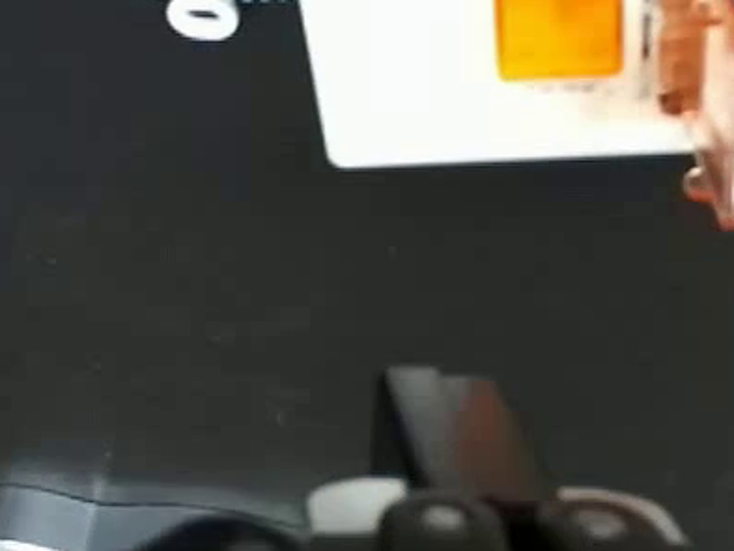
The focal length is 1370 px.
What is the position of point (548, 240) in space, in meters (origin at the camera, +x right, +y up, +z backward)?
(0.038, 0.007, -0.298)

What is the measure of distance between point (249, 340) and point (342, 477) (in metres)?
0.053

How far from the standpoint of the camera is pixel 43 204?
0.304 meters

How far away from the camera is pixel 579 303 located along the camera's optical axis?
310mm

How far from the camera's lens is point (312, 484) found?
1.193ft

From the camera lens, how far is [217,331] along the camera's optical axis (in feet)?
1.070

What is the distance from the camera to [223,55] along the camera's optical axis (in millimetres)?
272

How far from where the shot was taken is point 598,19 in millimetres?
220

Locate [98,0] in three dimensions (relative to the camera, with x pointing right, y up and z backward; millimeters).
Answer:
(-53, 54, -265)

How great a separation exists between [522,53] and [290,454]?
0.161 meters

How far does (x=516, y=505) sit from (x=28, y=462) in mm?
257

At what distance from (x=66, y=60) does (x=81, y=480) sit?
0.462 feet

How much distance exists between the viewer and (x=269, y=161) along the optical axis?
0.290m

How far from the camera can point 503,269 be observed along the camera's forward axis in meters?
0.305

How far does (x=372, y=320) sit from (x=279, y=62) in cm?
7.3

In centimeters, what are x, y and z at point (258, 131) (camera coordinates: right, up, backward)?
(-2.3, 3.0, -28.5)

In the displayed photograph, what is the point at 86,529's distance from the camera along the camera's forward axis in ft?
1.220
